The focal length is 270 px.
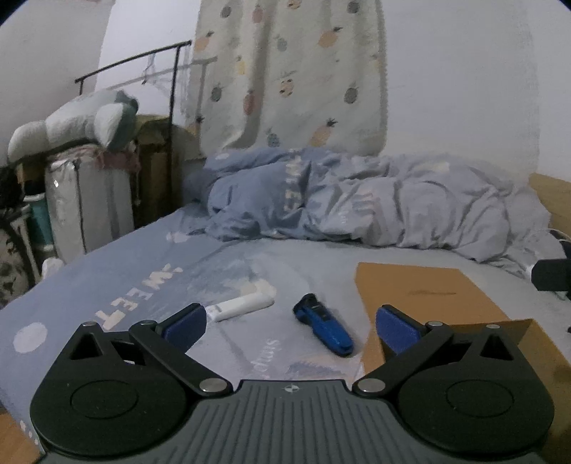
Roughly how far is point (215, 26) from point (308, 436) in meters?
1.77

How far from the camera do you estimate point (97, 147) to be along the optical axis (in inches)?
32.13

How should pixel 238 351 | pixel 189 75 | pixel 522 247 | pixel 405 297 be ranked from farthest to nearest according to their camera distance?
1. pixel 189 75
2. pixel 522 247
3. pixel 405 297
4. pixel 238 351

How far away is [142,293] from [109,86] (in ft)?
5.98

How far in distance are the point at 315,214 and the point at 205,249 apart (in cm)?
36.1

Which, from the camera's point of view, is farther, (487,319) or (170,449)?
(487,319)

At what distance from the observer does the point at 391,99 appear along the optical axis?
1137 millimetres

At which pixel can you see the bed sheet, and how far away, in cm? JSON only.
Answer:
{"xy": [143, 286], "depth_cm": 51.0}

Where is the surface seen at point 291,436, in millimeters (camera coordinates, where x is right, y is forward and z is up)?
(-1, 43, -38)

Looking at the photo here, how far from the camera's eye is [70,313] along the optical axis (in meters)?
0.37

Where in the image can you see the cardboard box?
[528, 343]

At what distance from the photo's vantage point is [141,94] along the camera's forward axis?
1.31 meters

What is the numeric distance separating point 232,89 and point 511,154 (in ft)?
5.21

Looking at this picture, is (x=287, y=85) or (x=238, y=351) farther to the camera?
(x=287, y=85)

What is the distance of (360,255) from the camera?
29.42 inches

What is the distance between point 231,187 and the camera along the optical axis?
0.91m

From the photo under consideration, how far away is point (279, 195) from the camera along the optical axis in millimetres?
857

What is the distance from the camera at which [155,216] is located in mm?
1270

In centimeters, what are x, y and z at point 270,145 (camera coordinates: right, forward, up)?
(-13.0, 132.9, 52.0)
